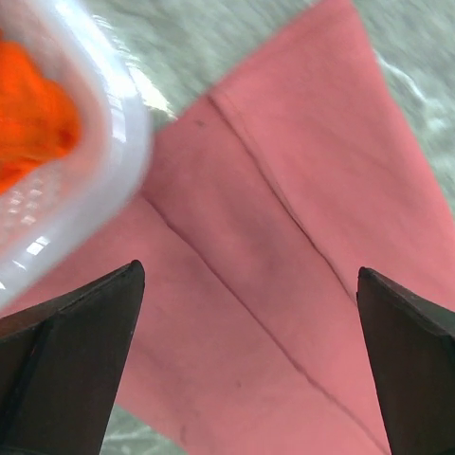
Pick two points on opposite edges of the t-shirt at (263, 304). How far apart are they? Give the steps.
True span ≈ 28.7 cm
Edge pixels: (153, 428), (414, 138)
Span in pixels = √((414 − 153)² + (428 − 138)²) = 390 px
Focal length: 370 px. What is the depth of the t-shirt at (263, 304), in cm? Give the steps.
Depth = focal length × true span ÷ span in pixels = 370 × 28.7 ÷ 390 = 27.2 cm
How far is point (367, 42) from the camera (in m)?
0.245
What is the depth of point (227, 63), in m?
0.222
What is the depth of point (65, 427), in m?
0.093
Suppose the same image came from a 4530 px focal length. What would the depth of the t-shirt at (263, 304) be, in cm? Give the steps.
Depth = focal length × true span ÷ span in pixels = 4530 × 28.7 ÷ 390 = 333.4 cm
